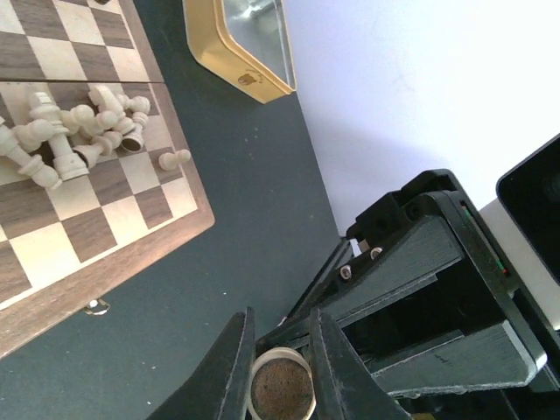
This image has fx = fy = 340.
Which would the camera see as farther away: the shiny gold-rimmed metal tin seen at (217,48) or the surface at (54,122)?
the shiny gold-rimmed metal tin seen at (217,48)
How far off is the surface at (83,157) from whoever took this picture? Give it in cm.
about 22.0cm
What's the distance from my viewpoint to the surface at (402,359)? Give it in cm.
about 10.5cm
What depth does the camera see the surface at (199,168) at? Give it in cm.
about 38.2cm
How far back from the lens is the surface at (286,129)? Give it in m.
about 0.616m
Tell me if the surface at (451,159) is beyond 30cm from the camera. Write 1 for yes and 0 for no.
1
